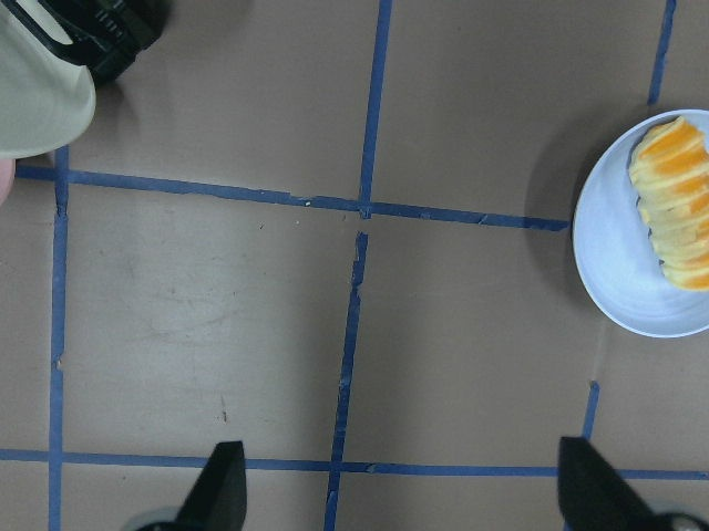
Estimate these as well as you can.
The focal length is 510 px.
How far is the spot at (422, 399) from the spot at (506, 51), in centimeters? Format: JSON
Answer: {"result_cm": 31.2}
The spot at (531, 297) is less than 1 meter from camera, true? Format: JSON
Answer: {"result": true}
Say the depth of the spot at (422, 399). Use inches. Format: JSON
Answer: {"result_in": 18.6}
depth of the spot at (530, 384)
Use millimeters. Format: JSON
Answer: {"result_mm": 483}
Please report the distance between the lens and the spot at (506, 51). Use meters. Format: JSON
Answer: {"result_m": 0.426}
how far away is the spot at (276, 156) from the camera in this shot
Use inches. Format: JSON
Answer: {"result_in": 16.5}
